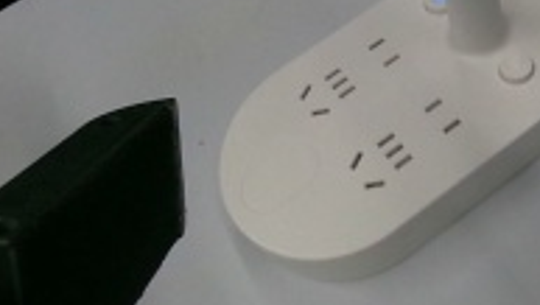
> Estimate the distance between the camera and the spot at pixel column 205, row 253. Round it. Tell me briefly.
29 cm, roughly.
> Is the spot at pixel column 488, row 26 farther from the camera than the spot at pixel column 113, row 18? (Y/N)
N
> From where this photo was taken, how far away is the spot at pixel column 412, row 202? Round it. Tell me briefly.
Somewhere near 23 cm.
> What depth would a depth sensor at the camera report for the spot at pixel column 169, row 40? Round it. Use a full sentence.
The camera is 37 cm from the spot at pixel column 169, row 40.
